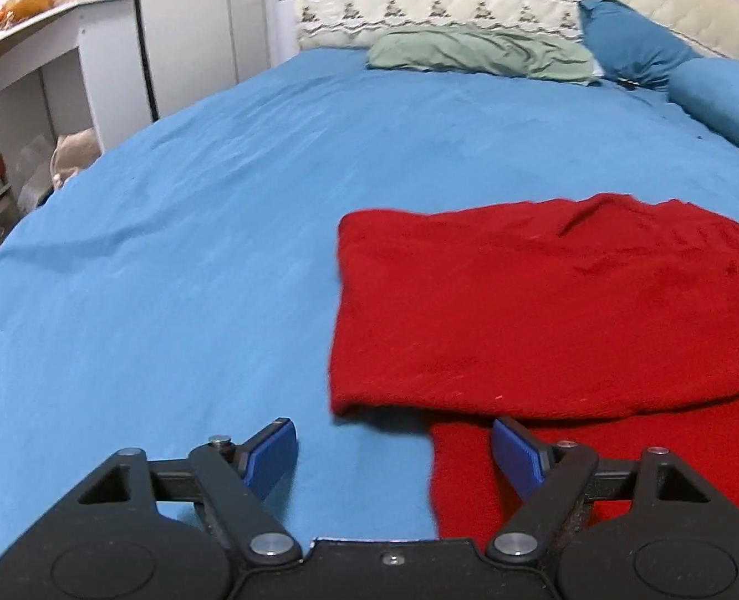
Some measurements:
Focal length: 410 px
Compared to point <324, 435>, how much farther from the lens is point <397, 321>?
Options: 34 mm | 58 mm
34 mm

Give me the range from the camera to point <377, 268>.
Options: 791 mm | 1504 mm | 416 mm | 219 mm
219 mm

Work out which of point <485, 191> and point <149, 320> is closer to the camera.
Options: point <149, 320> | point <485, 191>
point <149, 320>

